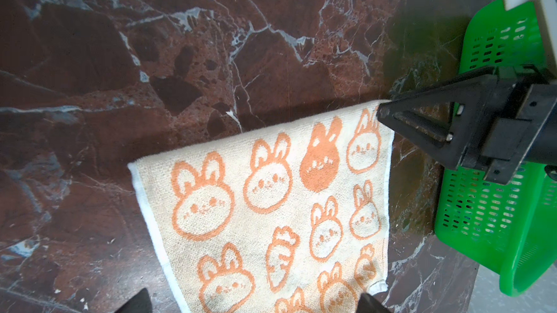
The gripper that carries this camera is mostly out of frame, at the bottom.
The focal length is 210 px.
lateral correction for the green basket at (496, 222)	right
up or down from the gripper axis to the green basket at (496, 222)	down
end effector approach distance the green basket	0.150 m
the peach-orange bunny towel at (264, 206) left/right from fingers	0.013 m right
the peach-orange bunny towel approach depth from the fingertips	0.099 m
